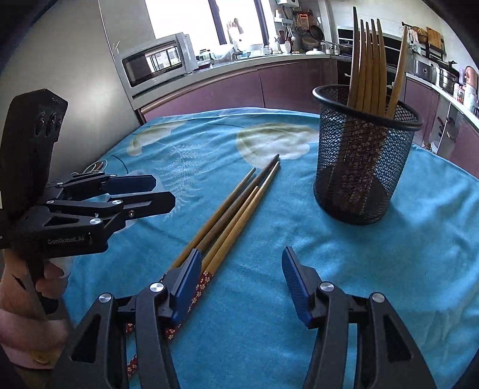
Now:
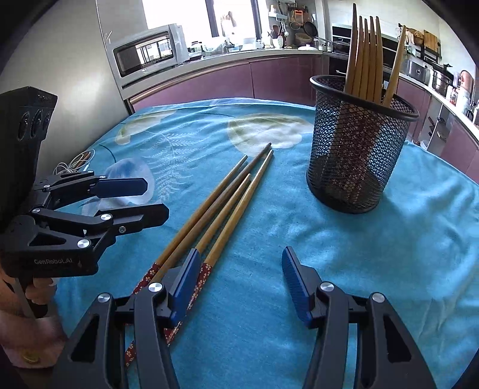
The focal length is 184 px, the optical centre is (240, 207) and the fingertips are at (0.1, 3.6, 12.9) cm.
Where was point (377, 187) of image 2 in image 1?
[383, 197]
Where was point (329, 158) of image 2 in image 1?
[335, 168]
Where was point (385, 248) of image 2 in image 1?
[391, 259]
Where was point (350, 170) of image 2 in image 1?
[355, 181]
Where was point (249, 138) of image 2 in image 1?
[257, 150]
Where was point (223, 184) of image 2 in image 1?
[232, 197]
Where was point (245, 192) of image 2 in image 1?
[251, 202]
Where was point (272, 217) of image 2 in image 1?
[278, 229]
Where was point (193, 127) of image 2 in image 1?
[203, 138]
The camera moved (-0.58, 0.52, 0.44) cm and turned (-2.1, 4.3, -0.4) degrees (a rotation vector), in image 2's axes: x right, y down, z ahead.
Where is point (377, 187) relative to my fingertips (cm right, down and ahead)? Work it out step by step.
Same point in image 1: (383, 197)
Lens distortion: too large to triangulate
Estimated depth ~ 12.1 cm
Right of the camera ~ 11.3 cm
Down from the camera ~ -1.7 cm
From the fingertips = (right, down, depth) - fingertips = (11.3, -1.7, 12.1) - (0.1, 3.6, 12.9) = (11.2, -5.3, -0.8) cm
Between the fingers? no
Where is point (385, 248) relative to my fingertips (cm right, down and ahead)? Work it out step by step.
Same point in image 1: (391, 259)
Lens distortion: too large to triangulate
Estimated depth ~ 11.4 cm
Right of the camera ~ 11.9 cm
Down from the camera ~ 3.4 cm
From the fingertips = (right, down, depth) - fingertips = (11.9, 3.4, 11.4) - (0.1, 3.6, 12.9) = (11.8, -0.2, -1.5) cm
Between the fingers? no
